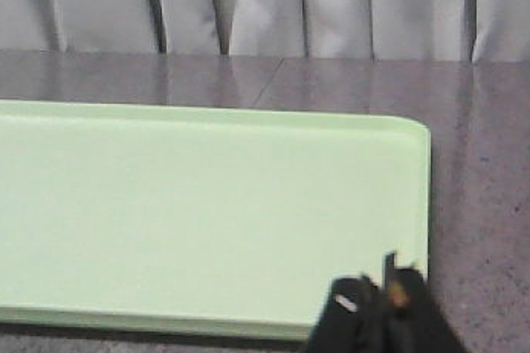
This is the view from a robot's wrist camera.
**Question:** distance from fingertips to the tray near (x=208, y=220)? Tell me briefly.
**Answer:** roughly 29.9 cm

